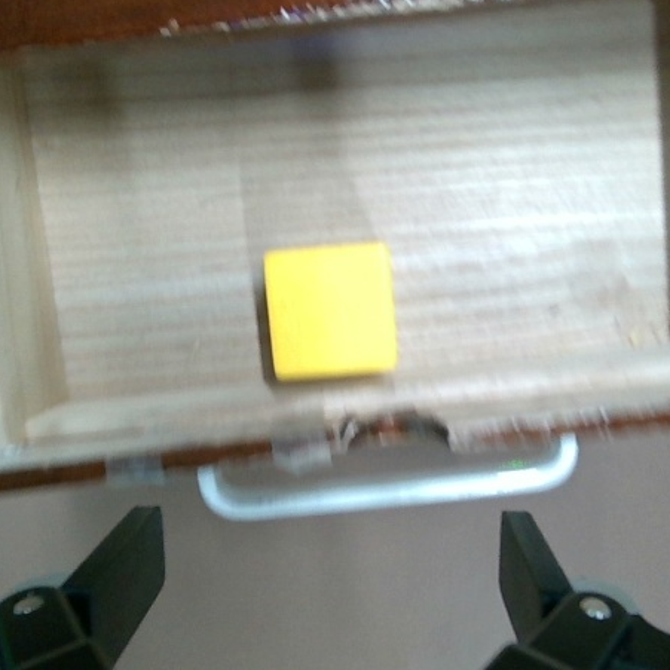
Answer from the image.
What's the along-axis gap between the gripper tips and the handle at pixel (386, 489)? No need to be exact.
13 cm

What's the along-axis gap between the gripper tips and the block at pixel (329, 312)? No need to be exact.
8 cm

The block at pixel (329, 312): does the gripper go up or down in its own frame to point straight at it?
up

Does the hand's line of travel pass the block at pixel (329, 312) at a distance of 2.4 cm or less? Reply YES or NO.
NO

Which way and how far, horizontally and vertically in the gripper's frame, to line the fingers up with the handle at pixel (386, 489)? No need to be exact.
right 2 cm, down 5 cm

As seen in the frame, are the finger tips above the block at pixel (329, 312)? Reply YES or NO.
NO

